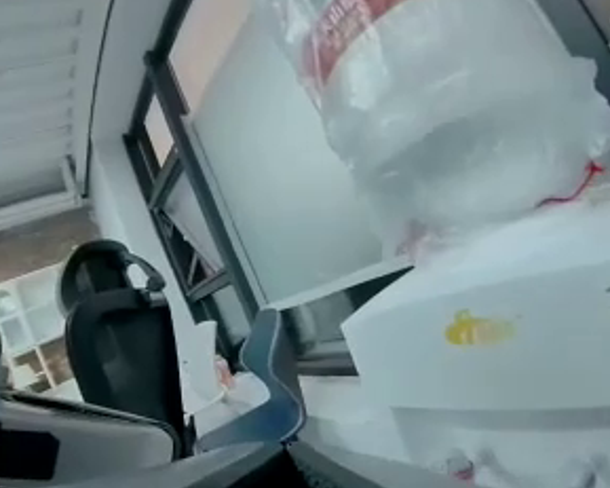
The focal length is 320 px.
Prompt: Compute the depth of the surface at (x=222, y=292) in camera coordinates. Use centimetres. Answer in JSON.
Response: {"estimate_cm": 227.0}

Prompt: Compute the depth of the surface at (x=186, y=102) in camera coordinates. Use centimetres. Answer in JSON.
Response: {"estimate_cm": 193.5}

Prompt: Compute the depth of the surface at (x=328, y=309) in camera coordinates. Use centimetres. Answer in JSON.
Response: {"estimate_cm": 158.1}

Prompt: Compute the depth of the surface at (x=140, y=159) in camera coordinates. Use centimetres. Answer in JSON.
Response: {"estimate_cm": 265.7}

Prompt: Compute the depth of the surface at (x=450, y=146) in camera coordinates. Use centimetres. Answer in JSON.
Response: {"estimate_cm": 25.8}

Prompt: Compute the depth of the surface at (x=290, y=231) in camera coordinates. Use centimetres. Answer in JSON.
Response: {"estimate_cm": 149.4}

